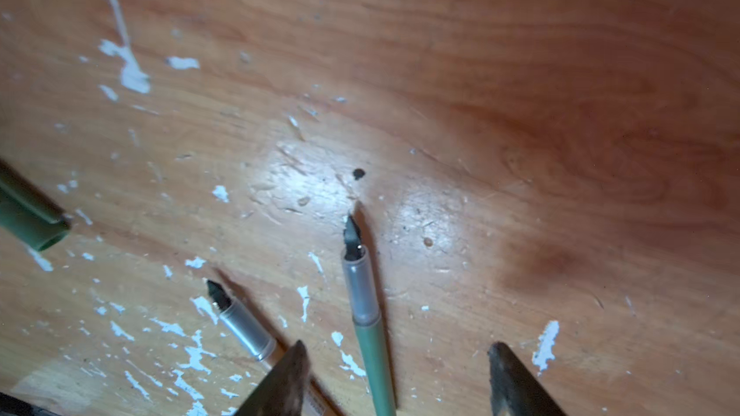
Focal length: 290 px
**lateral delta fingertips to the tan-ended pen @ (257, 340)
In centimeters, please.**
left: 6.6 cm

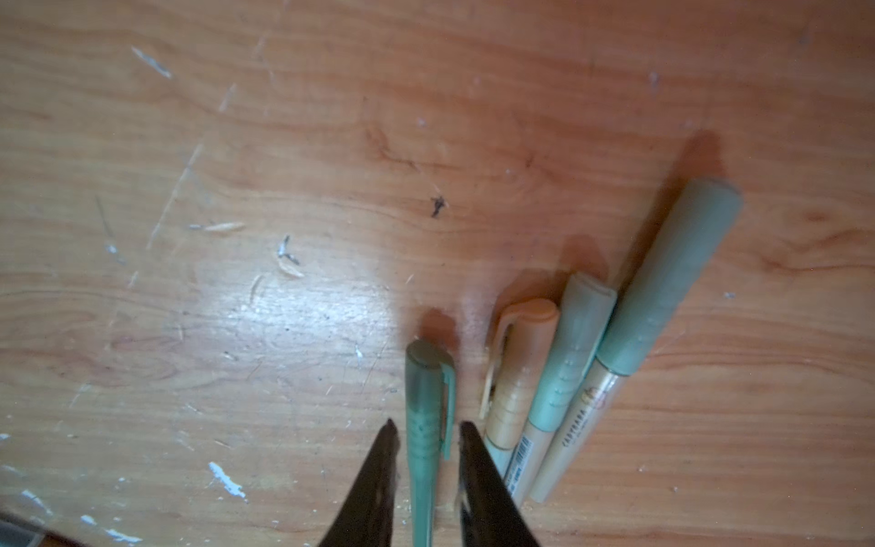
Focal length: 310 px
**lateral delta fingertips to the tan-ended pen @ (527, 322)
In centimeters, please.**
right: 3.1 cm

